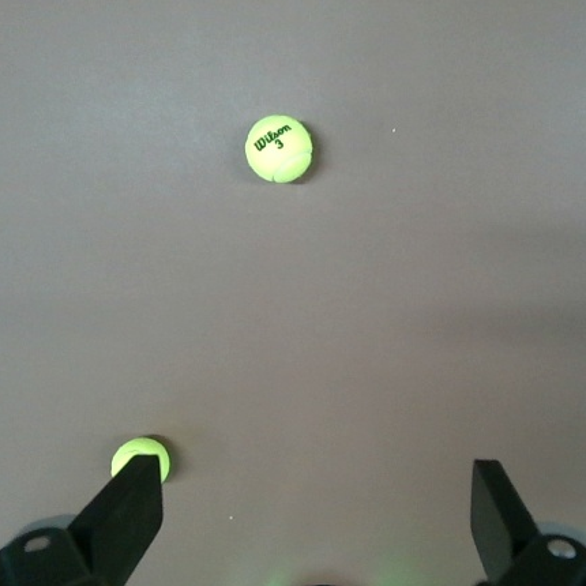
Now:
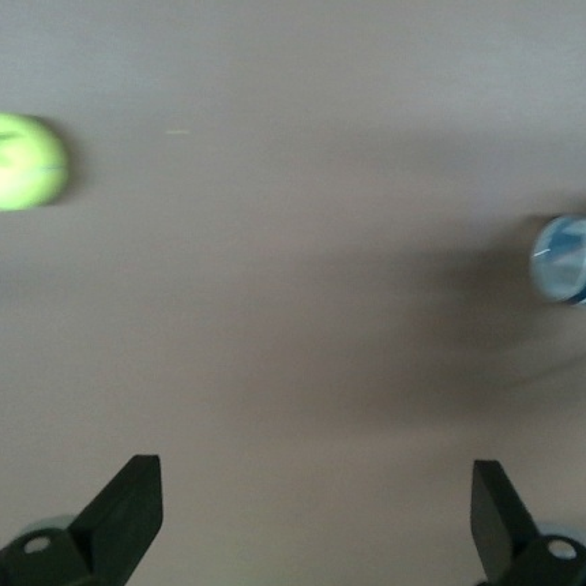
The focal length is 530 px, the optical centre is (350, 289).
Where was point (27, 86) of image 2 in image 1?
[295, 100]
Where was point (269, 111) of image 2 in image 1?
[457, 113]
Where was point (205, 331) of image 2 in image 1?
[397, 284]
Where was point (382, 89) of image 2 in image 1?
[546, 94]
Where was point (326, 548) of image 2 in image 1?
hidden
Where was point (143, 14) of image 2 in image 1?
[374, 48]
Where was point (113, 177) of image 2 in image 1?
[343, 163]
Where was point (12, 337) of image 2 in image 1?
[262, 280]
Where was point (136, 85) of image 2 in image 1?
[365, 97]
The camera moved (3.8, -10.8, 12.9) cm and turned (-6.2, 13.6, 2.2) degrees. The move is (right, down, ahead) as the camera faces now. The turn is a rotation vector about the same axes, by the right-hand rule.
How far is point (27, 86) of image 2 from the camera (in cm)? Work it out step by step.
Match in image 1: (295, 100)
Lens distortion: small
Corrected for the turn = (295, 100) rotated by (6.2, -13.6, -2.2) degrees = (146, 24)
Disparity in x = 146 - 27 = 119 px
Pixels from centre = 146 - 350 = -204 px
Depth = (focal length × move right - pixels from centre × move ahead) / disparity = (530 × 3.8 - (-204) × 12.9) / 119 = (2014 - (-2631.6)) / 119 = 4645.6 / 119 = 39.0 cm
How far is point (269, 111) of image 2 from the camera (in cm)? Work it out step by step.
Match in image 1: (457, 113)
Lens distortion: small
Corrected for the turn = (457, 113) rotated by (6.2, -13.6, -2.2) degrees = (323, 49)
Disparity in y = 49 - 111 = -62 px
Pixels from centre = 49 - 289 = -240 px
Depth = (focal length × move down - pixels from centre × move ahead) / disparity = (530 × (-10.8) - (-240) × 12.9) / (-62) = (-5724 - (-3096)) / (-62) = -2628 / (-62) = 42.4 cm
